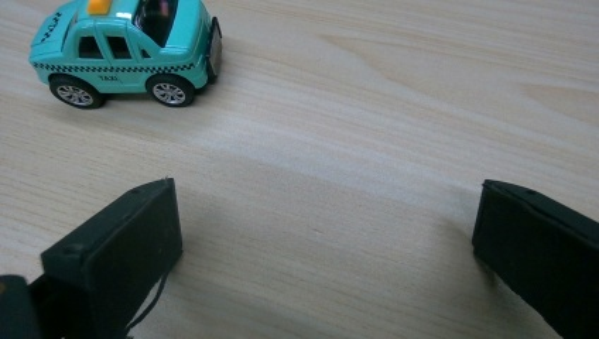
(1) Judging from the image, how far is the taxi at <127, 48> from pixel <96, 267>?
A. 12cm
B. 6cm
C. 4cm
D. 8cm
Solution: D
(2) Is pixel <575, 36> nearer the camera than pixel <160, 20> is?
A. Yes
B. No
Solution: B
(3) Estimate depth: pixel <151, 71>.
A. 22cm
B. 43cm
C. 11cm
D. 84cm
Solution: C
(4) How far is pixel <151, 71> away from pixel <246, 129>?
A. 6cm
B. 10cm
C. 4cm
Solution: C
